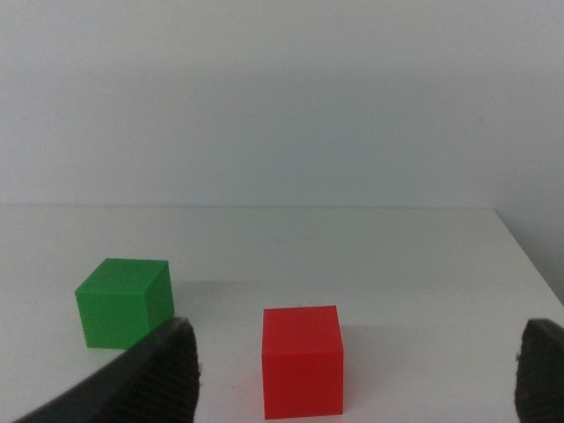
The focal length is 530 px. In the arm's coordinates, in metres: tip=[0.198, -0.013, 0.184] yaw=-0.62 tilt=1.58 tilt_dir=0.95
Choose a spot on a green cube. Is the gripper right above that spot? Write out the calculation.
Green cube: at (123, 302)
Going straight down, the gripper lands: below the image
Error right in the image ≈ -0.155 m
Error up in the image ≈ 0.233 m
Image right, in the arm's axes = (cos(yaw), sin(yaw)) = (cos(-0.62), sin(-0.62)) = (0.814, -0.581)
Image up, in the arm's axes = (-sin(yaw), cos(yaw)) = (0.581, 0.814)
Move = error right × image right + error up × image up = -0.155 × (0.814, -0.581) + 0.233 × (0.581, 0.814) = (0.009, 0.280) m
Target = tip + move = (0.198, -0.013) + (0.009, 0.280) = (0.207, 0.267) m
Length of the move = √(0.009² + 0.280²) = 0.280 m
Lined up (within 0.02 m)? 0.280 ≥ 0.02, so no
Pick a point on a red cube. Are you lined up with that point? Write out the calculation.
Red cube: at (303, 360)
Going straight down, the gripper lands: below the image
Error right in the image ≈ -0.023 m
Error up in the image ≈ 0.165 m
Image right, in the arm's axes = (cos(yaw), sin(yaw)) = (cos(-0.62), sin(-0.62)) = (0.814, -0.581)
Image up, in the arm's axes = (-sin(yaw), cos(yaw)) = (0.581, 0.814)
Move = error right × image right + error up × image up = -0.023 × (0.814, -0.581) + 0.165 × (0.581, 0.814) = (0.077, 0.148) m
Target = tip + move = (0.198, -0.013) + (0.077, 0.148) = (0.275, 0.135) m
Length of the move = √(0.077² + 0.148²) = 0.167 m
Lined up (within 0.02 m)? 0.167 ≥ 0.02, so no
